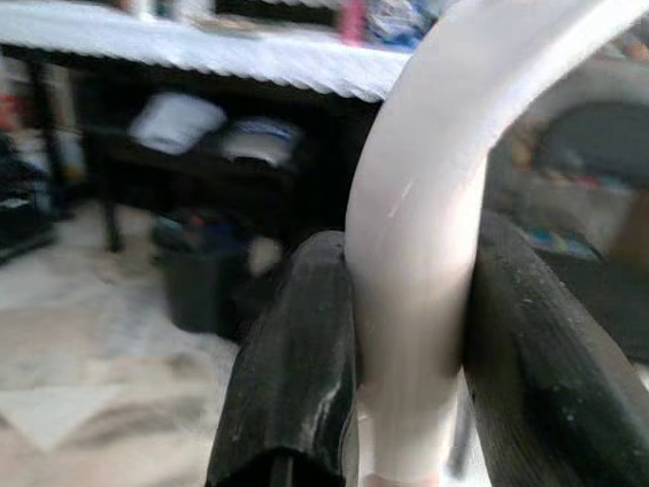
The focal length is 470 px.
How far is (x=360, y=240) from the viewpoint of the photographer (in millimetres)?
72

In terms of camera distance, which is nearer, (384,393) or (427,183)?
(427,183)

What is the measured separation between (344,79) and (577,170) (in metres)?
0.583

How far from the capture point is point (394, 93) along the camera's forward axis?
2.75 inches

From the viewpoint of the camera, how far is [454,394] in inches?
3.52

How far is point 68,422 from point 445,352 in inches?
45.80

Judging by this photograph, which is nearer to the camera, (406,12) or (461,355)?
(461,355)

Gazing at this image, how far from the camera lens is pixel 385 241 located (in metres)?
0.069

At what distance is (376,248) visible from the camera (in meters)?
0.070

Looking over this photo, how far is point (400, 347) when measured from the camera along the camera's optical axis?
78mm

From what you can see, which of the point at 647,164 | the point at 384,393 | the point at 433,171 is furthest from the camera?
the point at 647,164

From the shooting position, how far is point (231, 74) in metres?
1.252

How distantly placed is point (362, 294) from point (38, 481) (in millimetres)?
1103

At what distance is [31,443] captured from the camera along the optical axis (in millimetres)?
973

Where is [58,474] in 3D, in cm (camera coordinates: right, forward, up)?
(-52.3, 92.5, -45.5)

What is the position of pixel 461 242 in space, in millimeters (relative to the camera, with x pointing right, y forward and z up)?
(20, 69, 0)

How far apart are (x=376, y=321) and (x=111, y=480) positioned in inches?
41.49

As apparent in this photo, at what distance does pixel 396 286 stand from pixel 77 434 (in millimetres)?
1143

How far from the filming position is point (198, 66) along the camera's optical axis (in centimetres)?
126.6

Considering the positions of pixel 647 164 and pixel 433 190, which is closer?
pixel 433 190

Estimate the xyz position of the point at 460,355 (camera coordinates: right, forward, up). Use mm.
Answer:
(24, 82, -20)

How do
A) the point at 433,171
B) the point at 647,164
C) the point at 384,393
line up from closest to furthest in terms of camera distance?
the point at 433,171, the point at 384,393, the point at 647,164
